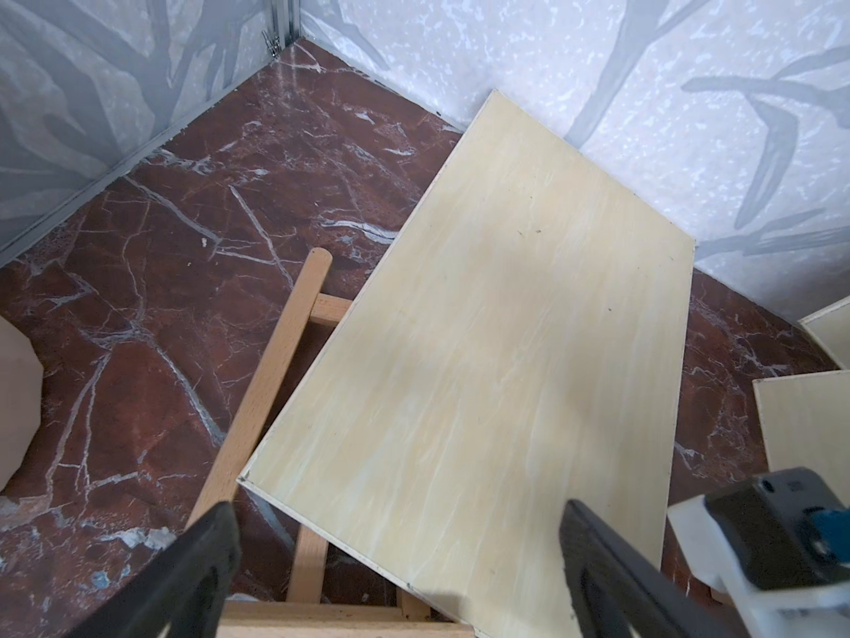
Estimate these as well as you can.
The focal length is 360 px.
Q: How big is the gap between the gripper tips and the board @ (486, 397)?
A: approx. 7.6 inches
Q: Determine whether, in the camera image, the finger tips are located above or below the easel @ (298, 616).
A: above
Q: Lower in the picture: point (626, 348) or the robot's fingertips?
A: the robot's fingertips
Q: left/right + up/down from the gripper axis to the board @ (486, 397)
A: right by 2.7 inches / down by 3.5 inches
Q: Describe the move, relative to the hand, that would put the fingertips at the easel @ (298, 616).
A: left by 2.1 inches / down by 5.1 inches / forward by 1.6 inches
